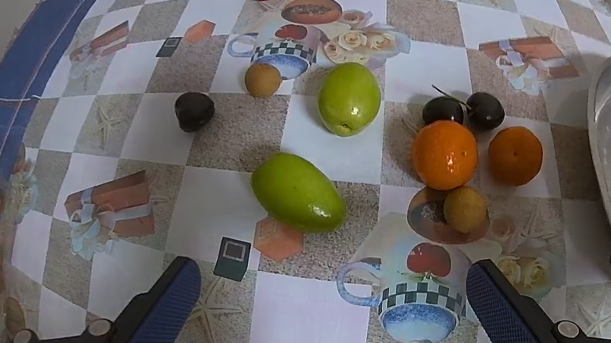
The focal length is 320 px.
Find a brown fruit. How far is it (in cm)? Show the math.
Pixel: (262, 80)
Opposite edges: (244, 80), (281, 80)
Size in the image = 281 - 244 = 37 px
True size: about 2.6 cm
Distance = focal length * true size / size in the image = 320 * 2.6 / 37 = 22.5 cm
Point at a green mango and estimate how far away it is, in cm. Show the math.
Pixel: (288, 185)
Opposite edges: (264, 161), (333, 230)
Size in the image = sqrt((333 - 264)^2 + (230 - 161)^2) = 98 px
True size: about 5.3 cm
Distance = focal length * true size / size in the image = 320 * 5.3 / 98 = 17.3 cm
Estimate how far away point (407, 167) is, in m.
0.200
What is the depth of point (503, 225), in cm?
18.1
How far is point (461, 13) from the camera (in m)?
0.251
